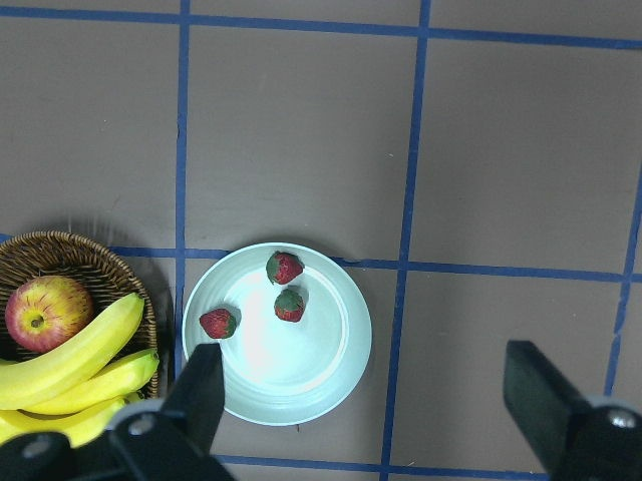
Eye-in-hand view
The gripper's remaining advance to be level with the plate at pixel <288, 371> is 13 in.
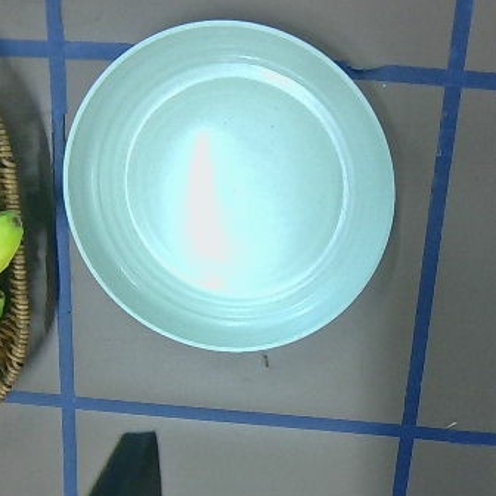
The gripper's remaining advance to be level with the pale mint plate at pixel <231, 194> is 11 in.
